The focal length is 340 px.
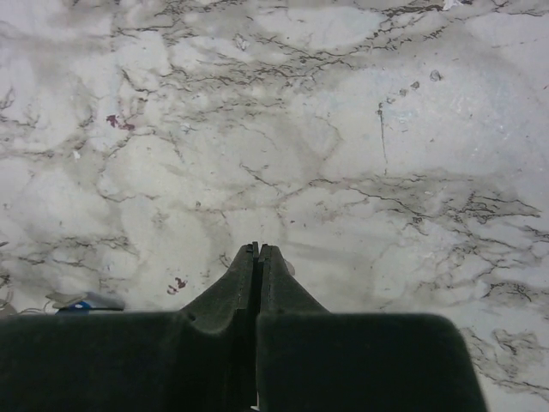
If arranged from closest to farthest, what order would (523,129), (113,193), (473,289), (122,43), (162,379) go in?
(162,379) < (523,129) < (473,289) < (122,43) < (113,193)

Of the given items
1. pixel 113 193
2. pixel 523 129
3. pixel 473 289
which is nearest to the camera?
pixel 523 129

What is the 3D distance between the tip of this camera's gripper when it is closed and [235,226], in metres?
0.100

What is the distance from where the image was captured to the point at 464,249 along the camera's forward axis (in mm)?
210

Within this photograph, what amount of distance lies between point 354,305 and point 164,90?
7.99 inches

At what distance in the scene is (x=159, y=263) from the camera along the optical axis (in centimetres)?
27.1

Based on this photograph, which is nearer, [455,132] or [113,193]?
[455,132]

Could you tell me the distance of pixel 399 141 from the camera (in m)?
0.206

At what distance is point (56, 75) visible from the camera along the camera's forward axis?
10.16 inches

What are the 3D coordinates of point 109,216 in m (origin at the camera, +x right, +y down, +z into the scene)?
(-0.137, 0.007, 0.274)

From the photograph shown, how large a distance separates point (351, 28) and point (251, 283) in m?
0.173

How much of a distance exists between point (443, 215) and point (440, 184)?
0.79 inches

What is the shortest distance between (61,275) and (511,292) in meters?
0.355

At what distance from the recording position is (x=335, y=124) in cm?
21.3

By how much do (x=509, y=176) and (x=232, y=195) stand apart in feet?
0.572

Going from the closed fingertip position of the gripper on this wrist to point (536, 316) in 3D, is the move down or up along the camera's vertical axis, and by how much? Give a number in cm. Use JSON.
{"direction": "down", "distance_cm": 4.8}

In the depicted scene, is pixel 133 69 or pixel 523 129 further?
pixel 133 69

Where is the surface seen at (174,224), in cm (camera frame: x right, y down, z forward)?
(-7.9, 1.2, 25.9)

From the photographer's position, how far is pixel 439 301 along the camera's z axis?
22.0cm

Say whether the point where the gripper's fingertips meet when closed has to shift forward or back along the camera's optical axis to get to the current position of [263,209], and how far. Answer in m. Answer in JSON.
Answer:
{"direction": "forward", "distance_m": 0.089}

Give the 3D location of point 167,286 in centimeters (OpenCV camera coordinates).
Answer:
(-8.9, 6.3, 27.3)

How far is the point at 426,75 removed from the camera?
0.638 feet

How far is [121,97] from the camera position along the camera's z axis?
0.248 metres

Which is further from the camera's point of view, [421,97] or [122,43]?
[122,43]

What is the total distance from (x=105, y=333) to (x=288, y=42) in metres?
0.214

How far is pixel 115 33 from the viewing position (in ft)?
0.781

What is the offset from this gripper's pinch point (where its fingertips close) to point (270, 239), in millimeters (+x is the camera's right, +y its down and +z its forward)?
(1, 3, 93)
